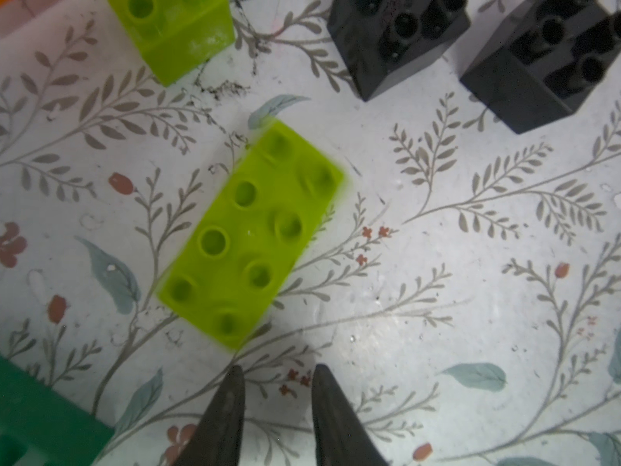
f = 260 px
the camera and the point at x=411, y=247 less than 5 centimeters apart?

No.

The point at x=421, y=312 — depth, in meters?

0.105 meters.

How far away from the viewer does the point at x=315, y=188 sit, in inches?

3.7 inches.

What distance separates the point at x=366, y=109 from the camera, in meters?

0.101 meters.

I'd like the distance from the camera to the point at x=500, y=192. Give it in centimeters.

11.0 centimeters.

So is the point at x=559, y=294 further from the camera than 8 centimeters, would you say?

Yes.

